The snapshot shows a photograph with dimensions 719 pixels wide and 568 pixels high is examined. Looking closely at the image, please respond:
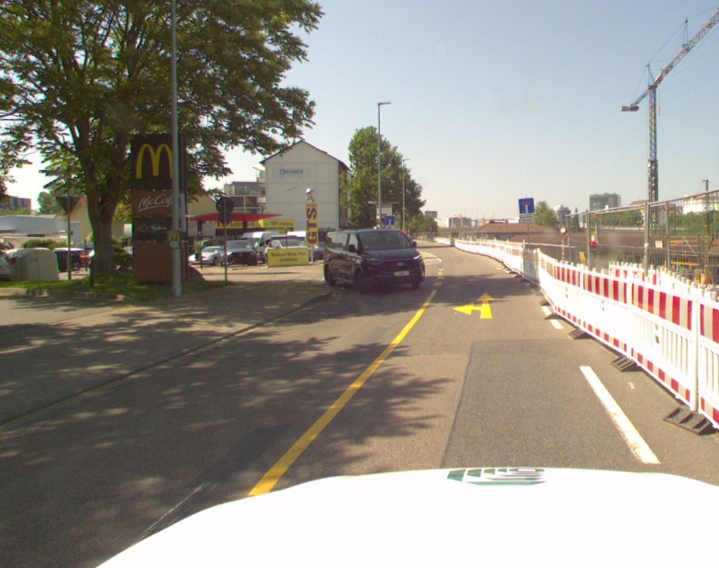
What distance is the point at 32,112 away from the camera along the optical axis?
17.8 m

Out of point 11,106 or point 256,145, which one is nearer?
point 11,106

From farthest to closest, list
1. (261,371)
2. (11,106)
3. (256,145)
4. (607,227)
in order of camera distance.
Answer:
(256,145)
(11,106)
(607,227)
(261,371)

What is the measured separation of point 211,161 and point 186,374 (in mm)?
13928

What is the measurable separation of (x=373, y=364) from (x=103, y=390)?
3.01 metres

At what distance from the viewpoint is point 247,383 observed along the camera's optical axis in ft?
24.0

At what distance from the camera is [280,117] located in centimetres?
2136

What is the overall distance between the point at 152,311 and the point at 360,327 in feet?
18.2

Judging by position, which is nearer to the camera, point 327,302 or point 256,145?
point 327,302

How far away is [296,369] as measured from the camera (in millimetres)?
7879

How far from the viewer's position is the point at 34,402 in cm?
707

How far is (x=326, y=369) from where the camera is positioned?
25.1 ft

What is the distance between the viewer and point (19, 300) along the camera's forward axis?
1781 centimetres

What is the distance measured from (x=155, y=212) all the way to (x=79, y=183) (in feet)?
7.30

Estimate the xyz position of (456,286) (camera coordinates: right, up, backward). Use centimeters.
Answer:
(316, -10, -1849)

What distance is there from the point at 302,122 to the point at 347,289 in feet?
19.5

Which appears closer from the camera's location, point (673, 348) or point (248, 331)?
point (673, 348)

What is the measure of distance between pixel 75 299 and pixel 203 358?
919 centimetres

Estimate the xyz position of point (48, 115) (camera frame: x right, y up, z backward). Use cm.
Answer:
(-775, 437, -1734)

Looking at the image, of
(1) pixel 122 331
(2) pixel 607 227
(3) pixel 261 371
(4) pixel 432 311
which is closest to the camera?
(3) pixel 261 371

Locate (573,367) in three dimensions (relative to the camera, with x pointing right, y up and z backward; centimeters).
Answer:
(255, -100, -675)

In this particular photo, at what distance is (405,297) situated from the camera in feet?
53.9

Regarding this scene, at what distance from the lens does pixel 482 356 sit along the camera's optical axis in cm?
771
